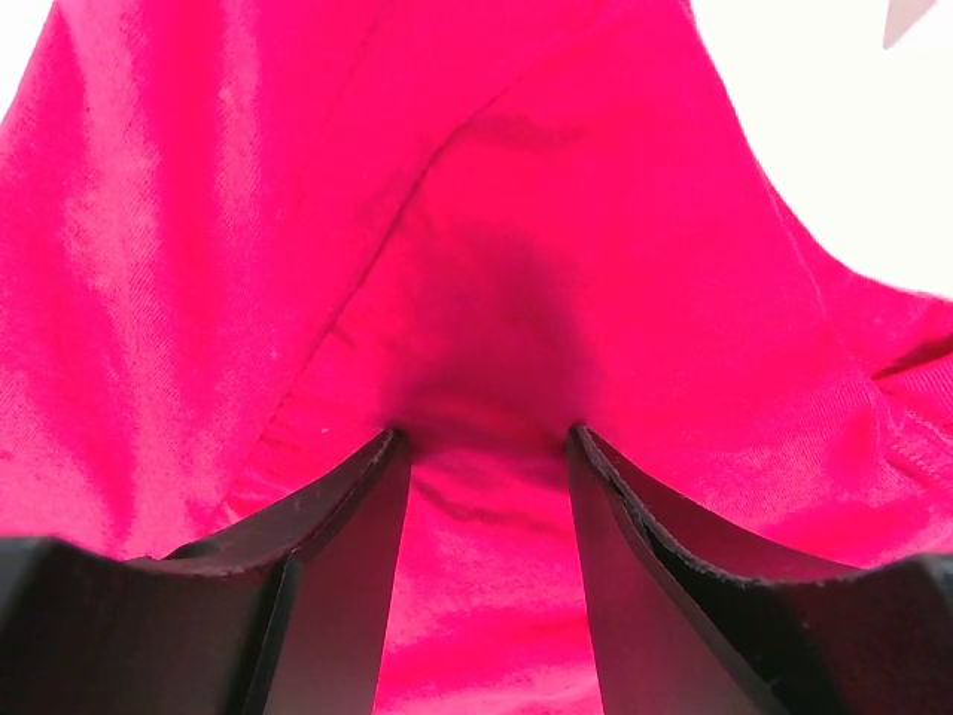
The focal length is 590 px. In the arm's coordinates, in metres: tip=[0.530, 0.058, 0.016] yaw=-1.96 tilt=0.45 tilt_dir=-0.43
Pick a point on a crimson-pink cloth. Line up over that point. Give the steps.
Crimson-pink cloth: pixel (303, 227)
Spot straight below the gripper: (482, 437)
Error right in the picture ≈ -0.036 m
Error up in the picture ≈ 0.054 m
Picture right, in the arm's axes = (cos(yaw), sin(yaw)) = (cos(-1.96), sin(-1.96)) = (-0.379, -0.925)
Picture up, in the arm's axes = (-sin(yaw), cos(yaw)) = (0.925, -0.379)
Move = error right × picture right + error up × picture up = -0.036 × (-0.379, -0.925) + 0.054 × (0.925, -0.379) = (0.064, 0.013) m
Target = tip + move = (0.530, 0.058) + (0.064, 0.013) = (0.594, 0.071) m
Distance to move = √(0.064² + 0.013²) = 0.065 m
Lined up before the move (within 0.02 m)? 0.065 ≥ 0.02, so no
